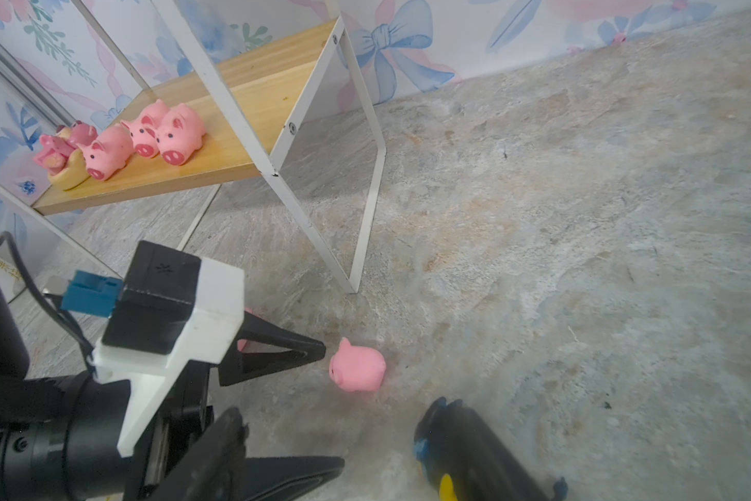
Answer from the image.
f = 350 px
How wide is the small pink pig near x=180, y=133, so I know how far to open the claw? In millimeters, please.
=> roughly 38 millimeters
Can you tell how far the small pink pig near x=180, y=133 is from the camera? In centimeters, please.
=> It's 25.5 centimeters away.
